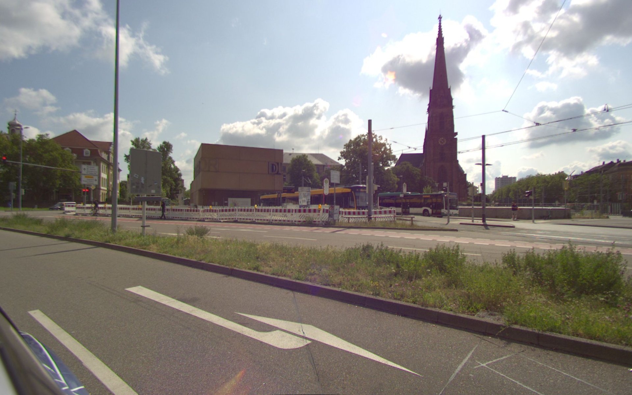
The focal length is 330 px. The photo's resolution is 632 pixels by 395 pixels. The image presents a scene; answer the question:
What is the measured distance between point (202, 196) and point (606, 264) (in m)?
37.3

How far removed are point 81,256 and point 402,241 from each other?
424 inches

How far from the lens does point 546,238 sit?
15.0 metres

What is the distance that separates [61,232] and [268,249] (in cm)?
1045

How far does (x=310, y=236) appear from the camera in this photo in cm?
1475

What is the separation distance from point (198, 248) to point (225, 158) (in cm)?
2723

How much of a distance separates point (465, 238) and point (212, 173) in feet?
89.5

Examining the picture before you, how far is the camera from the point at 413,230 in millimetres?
18059

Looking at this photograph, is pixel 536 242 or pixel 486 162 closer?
pixel 536 242

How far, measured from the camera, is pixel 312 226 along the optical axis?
2078 cm

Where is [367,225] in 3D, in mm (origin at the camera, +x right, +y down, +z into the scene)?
(3591, 1837, 20995)

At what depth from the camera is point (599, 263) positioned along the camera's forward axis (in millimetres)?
5155

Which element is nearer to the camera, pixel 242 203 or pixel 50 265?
pixel 50 265

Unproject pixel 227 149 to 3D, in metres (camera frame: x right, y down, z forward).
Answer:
(-9.06, -4.98, 35.68)

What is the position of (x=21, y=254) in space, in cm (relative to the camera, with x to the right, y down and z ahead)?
(-832, 161, 943)

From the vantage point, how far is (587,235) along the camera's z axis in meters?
16.7

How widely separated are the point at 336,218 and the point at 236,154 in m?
19.1

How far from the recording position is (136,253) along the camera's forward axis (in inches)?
355

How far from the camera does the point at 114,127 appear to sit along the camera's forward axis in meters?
13.4

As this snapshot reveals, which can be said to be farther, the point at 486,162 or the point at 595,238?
the point at 486,162

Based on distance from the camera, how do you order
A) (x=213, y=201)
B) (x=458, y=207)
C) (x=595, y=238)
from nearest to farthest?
(x=595, y=238) < (x=213, y=201) < (x=458, y=207)

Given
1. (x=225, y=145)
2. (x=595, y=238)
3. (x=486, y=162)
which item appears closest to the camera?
(x=595, y=238)

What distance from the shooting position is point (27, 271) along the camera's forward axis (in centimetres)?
699
